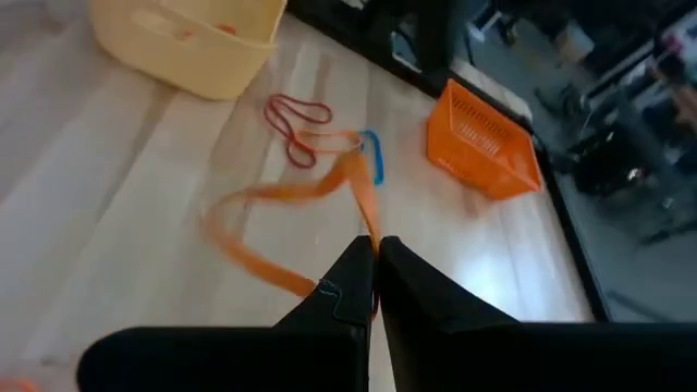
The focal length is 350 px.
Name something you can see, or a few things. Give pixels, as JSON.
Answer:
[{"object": "orange rubber band", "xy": [285, 207]}]

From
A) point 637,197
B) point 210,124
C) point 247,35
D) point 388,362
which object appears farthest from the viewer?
point 637,197

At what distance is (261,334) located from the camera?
3.5 cm

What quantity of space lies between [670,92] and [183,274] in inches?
161.98

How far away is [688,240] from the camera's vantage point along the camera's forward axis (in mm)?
3548

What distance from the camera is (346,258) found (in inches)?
3.43

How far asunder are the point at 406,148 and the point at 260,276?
0.248m

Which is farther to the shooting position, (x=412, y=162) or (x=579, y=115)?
(x=579, y=115)

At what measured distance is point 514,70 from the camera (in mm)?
3638

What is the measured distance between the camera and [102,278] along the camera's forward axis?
0.200 m

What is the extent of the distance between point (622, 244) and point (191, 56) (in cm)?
331.3

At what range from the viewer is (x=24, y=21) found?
0.255m

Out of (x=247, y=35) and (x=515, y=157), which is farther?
(x=515, y=157)

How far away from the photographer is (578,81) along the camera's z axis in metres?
4.439

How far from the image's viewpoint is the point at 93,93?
254 mm

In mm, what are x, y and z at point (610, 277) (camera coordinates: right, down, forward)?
(1741, 546, 2317)

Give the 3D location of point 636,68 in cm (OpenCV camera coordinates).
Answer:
(277.8, -121.2, 336.2)

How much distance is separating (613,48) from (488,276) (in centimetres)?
568.1
